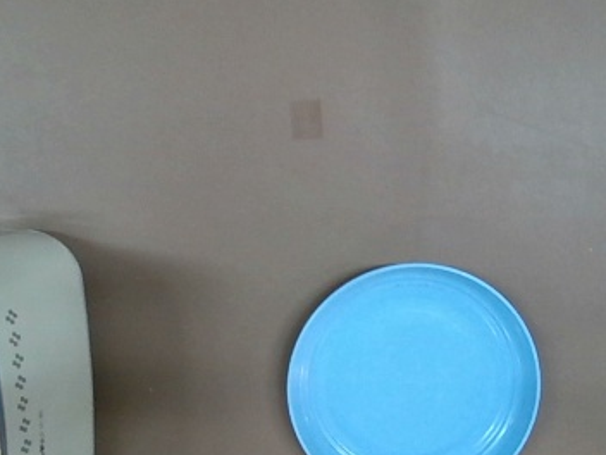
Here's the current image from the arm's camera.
Quick one: depth of point (x=544, y=80)?
=> 0.528 metres
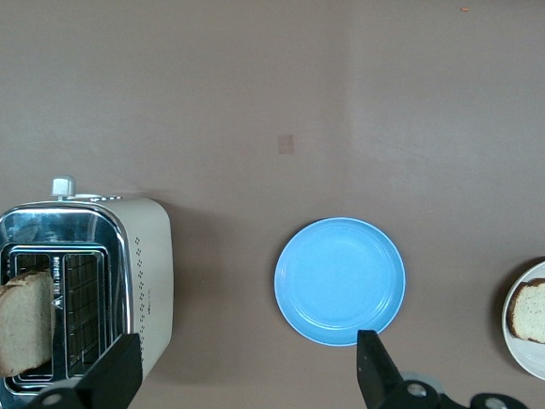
Quick one: depth of point (x=383, y=106)?
=> 0.558 metres
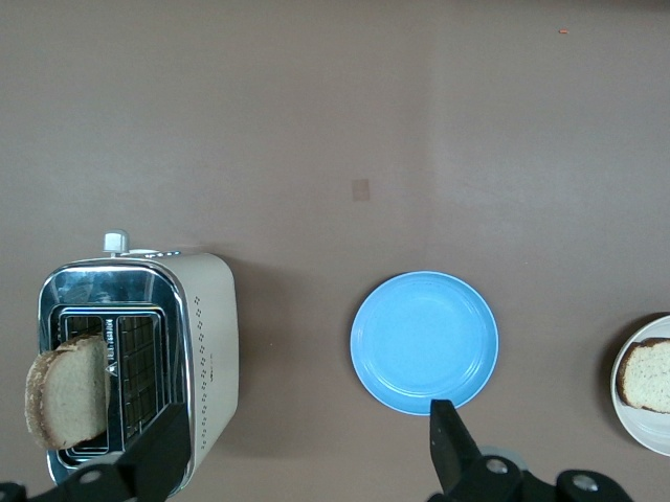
Quick one: depth of point (x=79, y=233)?
=> 0.581 metres
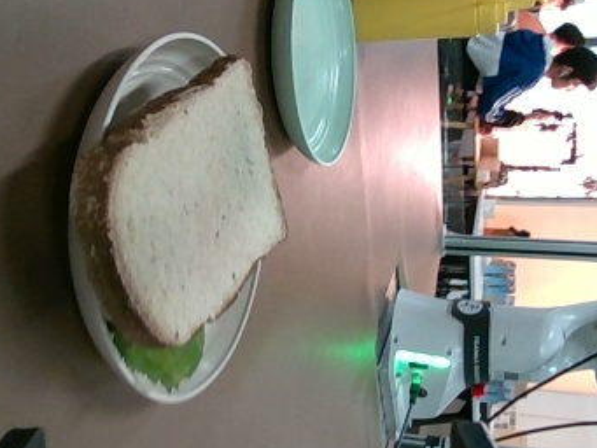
Quick one: depth of point (x=219, y=256)?
=> 0.336 metres
